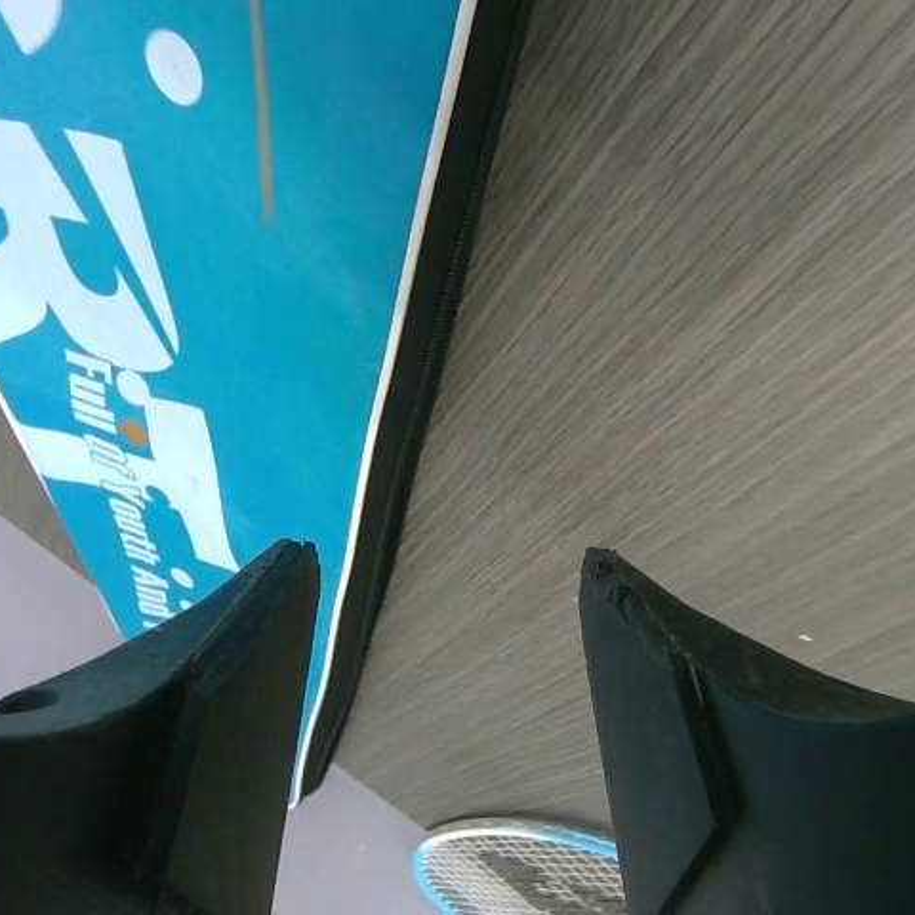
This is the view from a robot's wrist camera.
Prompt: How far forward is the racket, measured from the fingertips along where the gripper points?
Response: ~0.012m

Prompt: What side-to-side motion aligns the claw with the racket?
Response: Right by 0.010m

